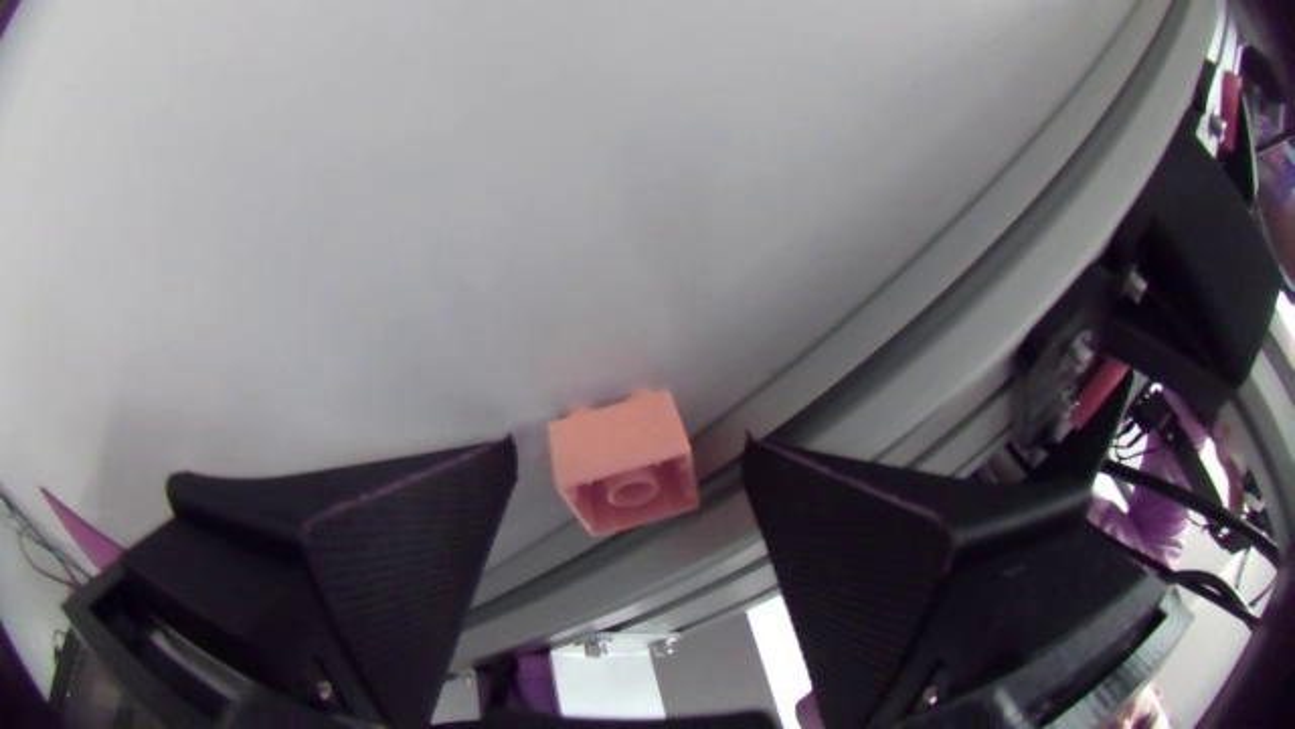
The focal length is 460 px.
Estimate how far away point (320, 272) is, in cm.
7.7
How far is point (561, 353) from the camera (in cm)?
10.0
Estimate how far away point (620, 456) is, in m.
0.099
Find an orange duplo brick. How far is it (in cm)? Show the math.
Location: (618, 444)
Edge pixels: (555, 483), (689, 444)
Size in pixels = sqrt((689 - 555)**2 + (483 - 444)**2) = 140 px
Physical size ~ 3.1 cm
Distance from the camera = focal length * physical size / size in pixels = 460 * 3.1 / 140 = 10.2 cm
